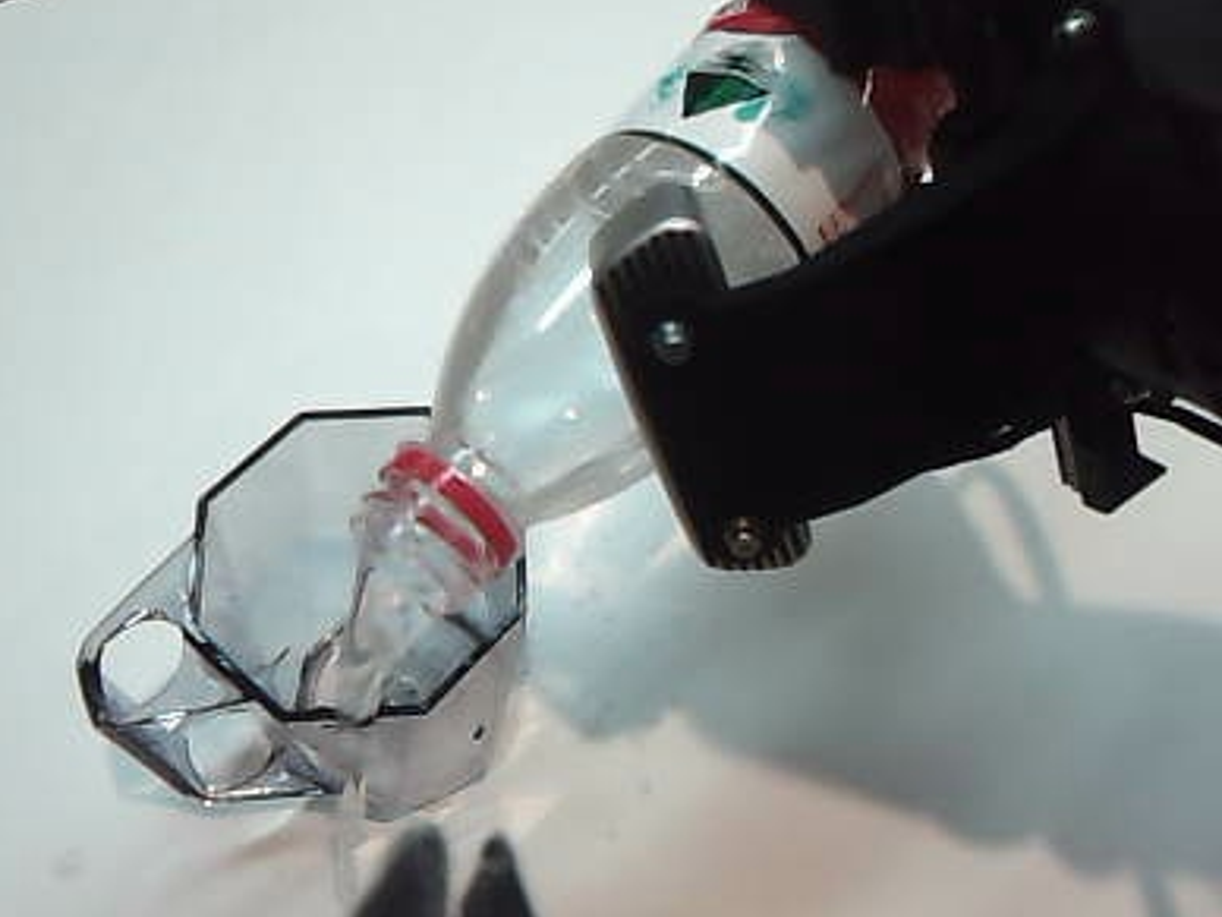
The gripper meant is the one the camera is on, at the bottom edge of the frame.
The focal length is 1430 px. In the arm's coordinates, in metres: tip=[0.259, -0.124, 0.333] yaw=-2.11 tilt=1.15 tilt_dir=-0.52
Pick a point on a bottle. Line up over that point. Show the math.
Bottle: pixel (792, 149)
Spot straight below the gripper: below the picture
Offset right in the picture: about 0.042 m
Offset up in the picture: about 0.162 m
Picture right, in the arm's axes = (cos(yaw), sin(yaw)) = (cos(-2.11), sin(-2.11)) = (-0.513, -0.858)
Picture up, in the arm's axes = (-sin(yaw), cos(yaw)) = (0.858, -0.513)
Move = offset right * picture right + offset up * picture up = 0.042 * (-0.513, -0.858) + 0.162 * (0.858, -0.513) = (0.117, -0.119) m
Goal = tip + move = (0.259, -0.124) + (0.117, -0.119) = (0.376, -0.243) m
Distance to move = sqrt(0.117^2 + (-0.119)^2) = 0.167 m
Lined up before moving (within 0.02 m)? 0.167 >= 0.02, so no
